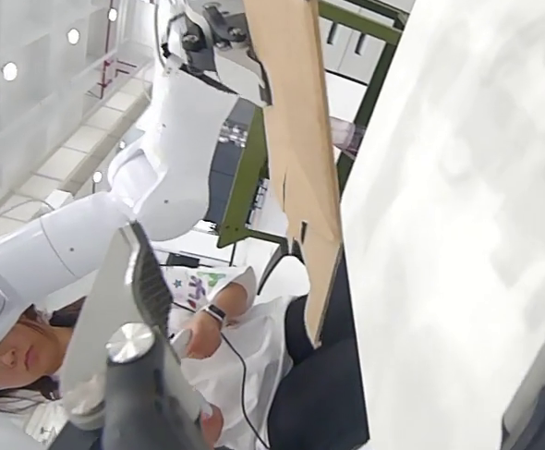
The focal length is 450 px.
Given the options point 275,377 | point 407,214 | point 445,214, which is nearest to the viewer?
point 445,214

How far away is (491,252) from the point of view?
11.78 inches

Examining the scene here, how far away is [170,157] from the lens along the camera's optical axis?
517 millimetres

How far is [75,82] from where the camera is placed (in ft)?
21.607

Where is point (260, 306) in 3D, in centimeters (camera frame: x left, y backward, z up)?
(2.4, -105.2, -18.3)

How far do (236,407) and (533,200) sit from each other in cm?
83.1

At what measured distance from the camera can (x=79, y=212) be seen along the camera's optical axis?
2.000ft

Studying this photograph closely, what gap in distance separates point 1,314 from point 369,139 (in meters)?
0.545

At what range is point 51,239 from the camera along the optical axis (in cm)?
60.5

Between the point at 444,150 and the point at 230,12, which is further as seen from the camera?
the point at 444,150

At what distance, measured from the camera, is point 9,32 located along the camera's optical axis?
17.577 ft

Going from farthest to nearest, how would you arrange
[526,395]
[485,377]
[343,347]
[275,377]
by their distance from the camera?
[275,377] → [343,347] → [485,377] → [526,395]

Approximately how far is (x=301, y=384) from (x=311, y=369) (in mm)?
38

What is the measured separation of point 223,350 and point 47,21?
6128 millimetres

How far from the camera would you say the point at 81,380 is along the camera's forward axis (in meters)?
0.093

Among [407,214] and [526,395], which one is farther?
[407,214]

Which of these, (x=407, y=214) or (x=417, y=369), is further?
(x=407, y=214)

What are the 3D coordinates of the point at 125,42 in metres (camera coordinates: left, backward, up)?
(2.100, -6.739, 2.642)

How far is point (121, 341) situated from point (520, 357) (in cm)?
24.2

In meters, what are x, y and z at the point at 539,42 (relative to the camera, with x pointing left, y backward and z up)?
(-0.190, -0.276, 0.134)

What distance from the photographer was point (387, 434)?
1.403 ft

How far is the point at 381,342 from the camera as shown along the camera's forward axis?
1.610 feet

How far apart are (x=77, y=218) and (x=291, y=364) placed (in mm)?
558
